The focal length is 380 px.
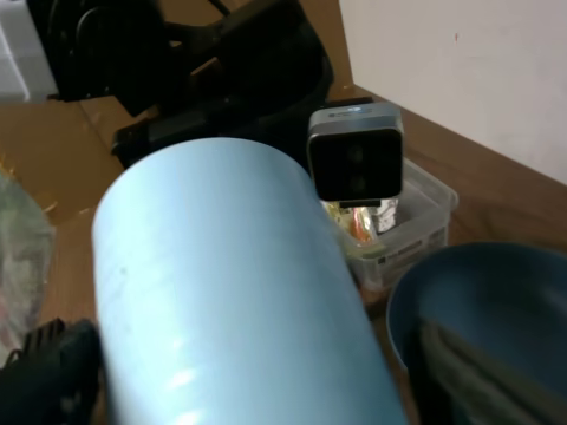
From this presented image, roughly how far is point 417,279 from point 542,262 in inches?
4.88

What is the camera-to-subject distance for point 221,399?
64 mm

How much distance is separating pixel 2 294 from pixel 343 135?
3.576ft

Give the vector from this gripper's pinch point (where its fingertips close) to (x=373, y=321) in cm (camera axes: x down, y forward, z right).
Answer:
(9.3, 36.6, 11.4)

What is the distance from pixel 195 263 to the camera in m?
0.079

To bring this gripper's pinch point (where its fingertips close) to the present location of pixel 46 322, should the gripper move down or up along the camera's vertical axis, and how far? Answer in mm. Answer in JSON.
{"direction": "down", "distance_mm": 156}

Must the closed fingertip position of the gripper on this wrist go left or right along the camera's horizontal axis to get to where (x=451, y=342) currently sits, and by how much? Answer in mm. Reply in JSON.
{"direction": "right", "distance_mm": 44}

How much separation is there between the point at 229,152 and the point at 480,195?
55.9 centimetres

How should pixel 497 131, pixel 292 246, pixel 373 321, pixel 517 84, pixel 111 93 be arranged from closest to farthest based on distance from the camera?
1. pixel 292 246
2. pixel 111 93
3. pixel 373 321
4. pixel 517 84
5. pixel 497 131

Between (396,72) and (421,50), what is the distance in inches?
3.89

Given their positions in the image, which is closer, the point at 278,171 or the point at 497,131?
the point at 278,171

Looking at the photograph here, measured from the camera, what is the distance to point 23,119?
0.721m

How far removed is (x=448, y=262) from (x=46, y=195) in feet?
2.685

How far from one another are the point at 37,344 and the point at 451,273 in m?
0.596

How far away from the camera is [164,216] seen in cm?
8.7

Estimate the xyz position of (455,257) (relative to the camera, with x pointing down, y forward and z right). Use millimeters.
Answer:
(52, 457, 194)

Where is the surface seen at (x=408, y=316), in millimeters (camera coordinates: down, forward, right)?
(113, 429, 133)

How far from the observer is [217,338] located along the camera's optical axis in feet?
0.228

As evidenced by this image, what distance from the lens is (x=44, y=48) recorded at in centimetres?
17.7

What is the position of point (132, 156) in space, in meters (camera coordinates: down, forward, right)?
(-0.024, 0.157, -0.064)

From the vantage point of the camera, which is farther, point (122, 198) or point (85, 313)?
point (85, 313)

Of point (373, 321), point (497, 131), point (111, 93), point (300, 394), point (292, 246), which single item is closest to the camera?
point (300, 394)

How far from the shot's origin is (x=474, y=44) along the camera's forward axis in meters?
0.564

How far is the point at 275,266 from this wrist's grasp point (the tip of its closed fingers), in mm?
28

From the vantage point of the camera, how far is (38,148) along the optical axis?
2.497 feet

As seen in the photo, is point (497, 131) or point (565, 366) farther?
point (497, 131)

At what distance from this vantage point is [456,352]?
7.8cm
